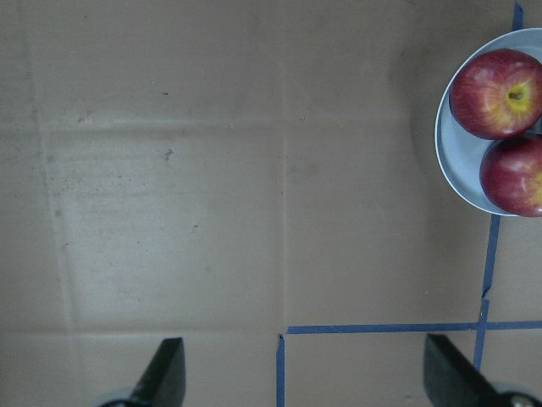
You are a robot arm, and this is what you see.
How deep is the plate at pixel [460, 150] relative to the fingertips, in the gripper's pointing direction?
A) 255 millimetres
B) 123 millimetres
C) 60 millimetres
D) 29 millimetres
A

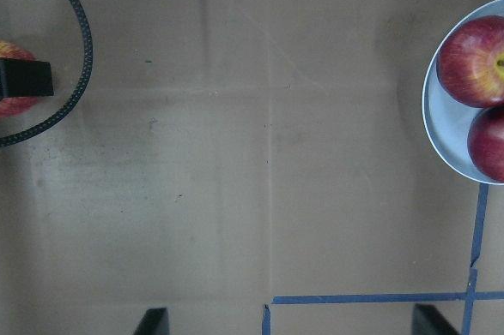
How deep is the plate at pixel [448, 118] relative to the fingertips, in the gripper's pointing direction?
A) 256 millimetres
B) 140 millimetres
A

